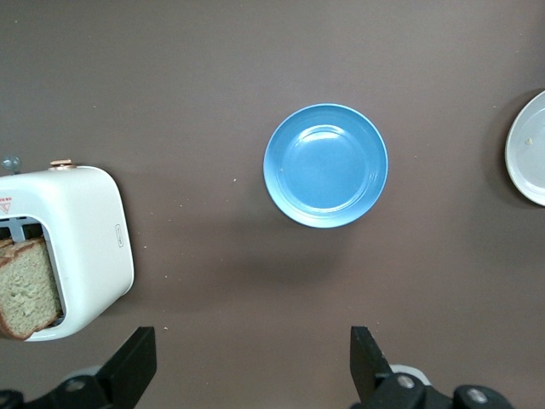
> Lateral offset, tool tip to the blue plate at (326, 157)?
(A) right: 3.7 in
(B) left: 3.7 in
(A)
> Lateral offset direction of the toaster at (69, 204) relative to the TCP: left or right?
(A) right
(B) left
(B)
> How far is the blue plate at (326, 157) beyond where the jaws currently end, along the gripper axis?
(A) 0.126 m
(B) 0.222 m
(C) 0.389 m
(C)
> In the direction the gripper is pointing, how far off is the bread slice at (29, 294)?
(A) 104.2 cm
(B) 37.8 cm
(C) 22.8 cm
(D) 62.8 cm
(C)
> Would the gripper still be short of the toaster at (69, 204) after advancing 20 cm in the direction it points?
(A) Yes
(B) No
(A)
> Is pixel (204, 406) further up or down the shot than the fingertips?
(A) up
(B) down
(B)
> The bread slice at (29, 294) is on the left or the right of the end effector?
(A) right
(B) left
(B)
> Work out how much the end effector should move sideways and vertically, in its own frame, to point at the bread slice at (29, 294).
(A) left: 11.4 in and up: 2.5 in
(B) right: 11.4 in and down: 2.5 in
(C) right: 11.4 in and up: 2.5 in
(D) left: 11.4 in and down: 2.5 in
(D)
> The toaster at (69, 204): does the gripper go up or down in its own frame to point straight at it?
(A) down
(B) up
(B)
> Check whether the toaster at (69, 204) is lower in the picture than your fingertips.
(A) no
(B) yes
(A)
